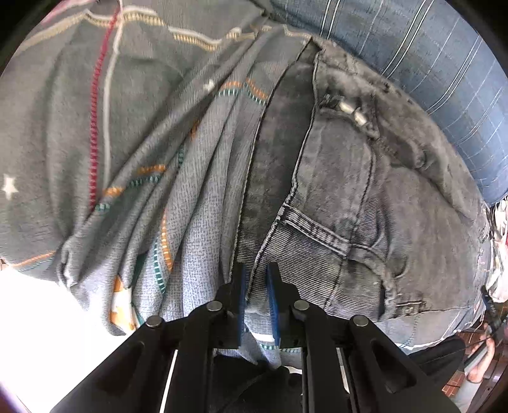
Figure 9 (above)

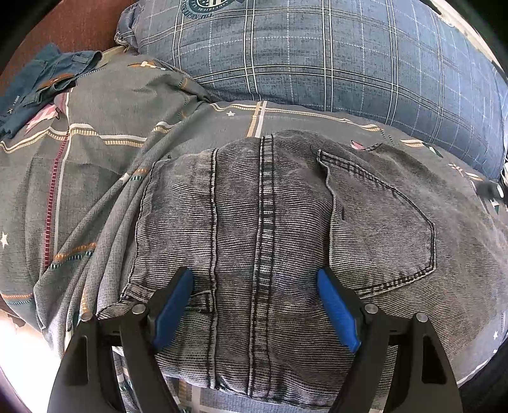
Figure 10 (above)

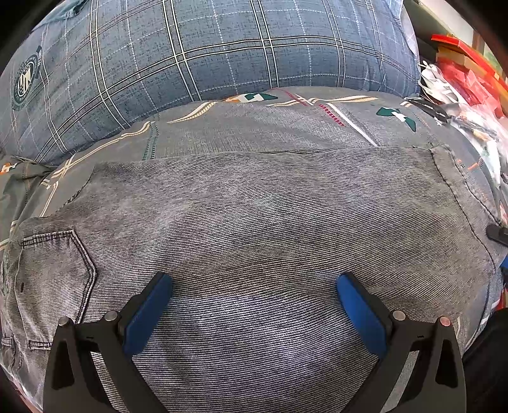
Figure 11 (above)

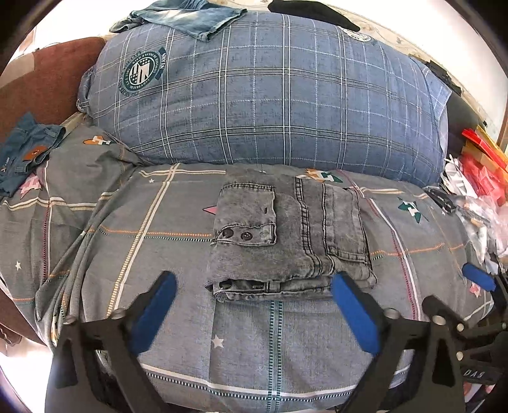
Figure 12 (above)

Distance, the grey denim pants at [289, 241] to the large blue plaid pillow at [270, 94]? 31.7 cm
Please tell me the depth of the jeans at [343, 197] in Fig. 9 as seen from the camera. 13.5 cm
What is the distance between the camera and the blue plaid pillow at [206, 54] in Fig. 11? 22.8 cm
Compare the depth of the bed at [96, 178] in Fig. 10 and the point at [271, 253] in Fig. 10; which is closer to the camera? the point at [271, 253] in Fig. 10
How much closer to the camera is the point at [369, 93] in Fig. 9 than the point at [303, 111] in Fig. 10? 14.8 cm
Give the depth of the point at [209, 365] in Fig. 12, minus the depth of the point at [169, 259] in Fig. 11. 2.5 cm
